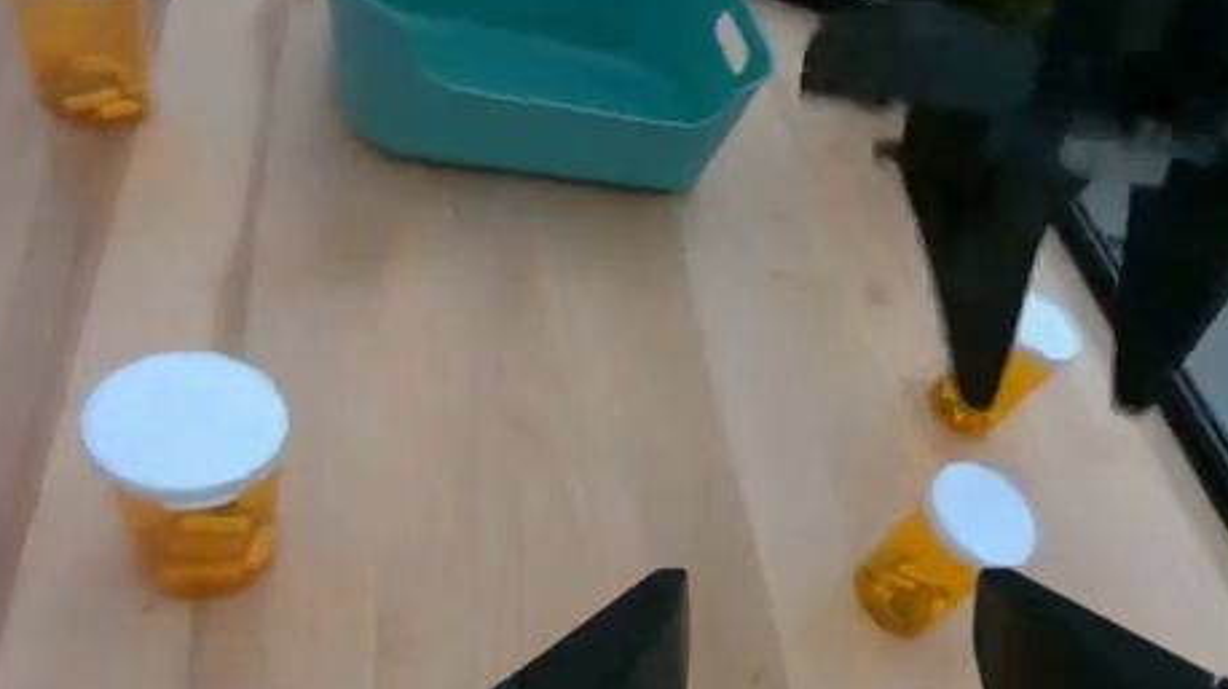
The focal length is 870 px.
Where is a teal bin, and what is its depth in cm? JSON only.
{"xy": [561, 71], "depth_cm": 48.5}
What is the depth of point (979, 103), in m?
0.188
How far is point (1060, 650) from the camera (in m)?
0.082
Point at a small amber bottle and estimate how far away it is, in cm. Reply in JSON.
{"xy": [95, 9], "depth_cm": 30.8}
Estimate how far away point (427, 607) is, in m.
0.282
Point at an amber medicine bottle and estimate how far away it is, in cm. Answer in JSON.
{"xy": [966, 532], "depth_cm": 30.4}
